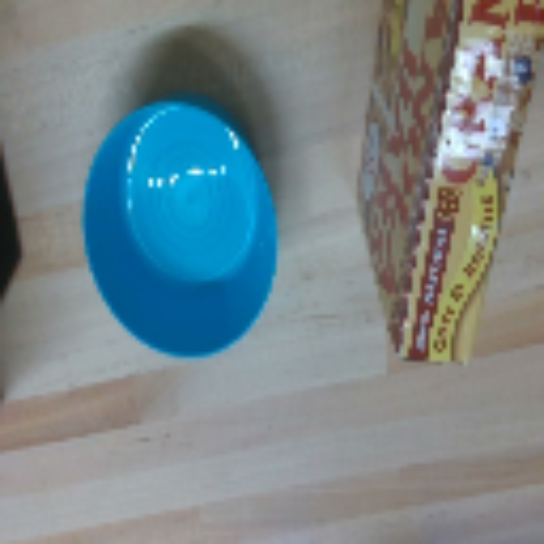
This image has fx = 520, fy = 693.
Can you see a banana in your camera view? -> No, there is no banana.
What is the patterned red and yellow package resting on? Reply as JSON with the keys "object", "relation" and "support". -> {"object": "red and yellow package", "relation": "on", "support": "wooden surface"}
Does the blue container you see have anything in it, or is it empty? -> The blue container is empty.
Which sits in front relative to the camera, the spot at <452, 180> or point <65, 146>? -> the spot at <452, 180>
